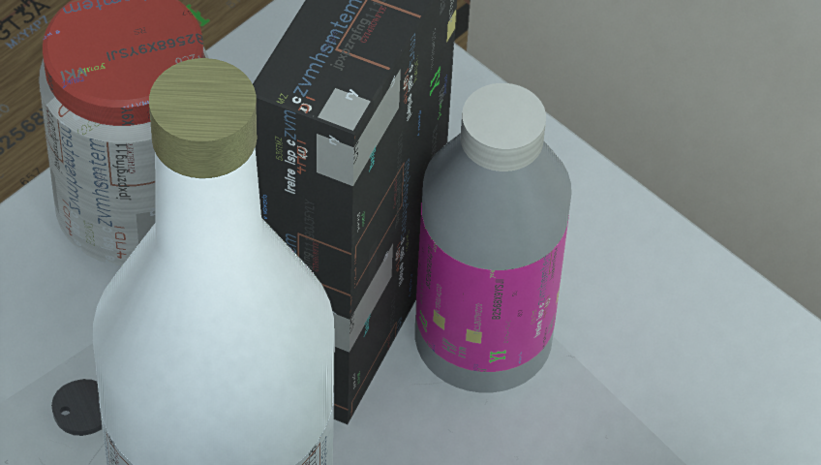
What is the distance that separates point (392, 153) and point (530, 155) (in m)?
0.049

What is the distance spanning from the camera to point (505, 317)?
3.380ft

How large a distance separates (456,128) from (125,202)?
0.160 meters

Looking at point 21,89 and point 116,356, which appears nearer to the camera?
point 116,356

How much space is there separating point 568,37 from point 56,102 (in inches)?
13.78

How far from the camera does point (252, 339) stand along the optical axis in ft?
2.712

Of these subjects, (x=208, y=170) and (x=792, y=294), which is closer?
(x=208, y=170)

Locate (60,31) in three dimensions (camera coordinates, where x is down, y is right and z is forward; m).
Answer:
(-0.076, -0.132, 1.035)

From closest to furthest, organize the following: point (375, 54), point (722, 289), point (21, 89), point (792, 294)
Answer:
1. point (375, 54)
2. point (722, 289)
3. point (792, 294)
4. point (21, 89)

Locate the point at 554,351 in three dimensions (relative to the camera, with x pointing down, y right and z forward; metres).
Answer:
(0.047, 0.057, 1.084)

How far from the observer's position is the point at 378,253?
3.300 feet

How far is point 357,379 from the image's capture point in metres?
1.049

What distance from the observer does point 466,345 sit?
104.7cm

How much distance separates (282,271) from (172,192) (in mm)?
59

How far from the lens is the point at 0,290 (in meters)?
1.094

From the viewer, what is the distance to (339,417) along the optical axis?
105.9 centimetres

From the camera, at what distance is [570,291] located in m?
1.102
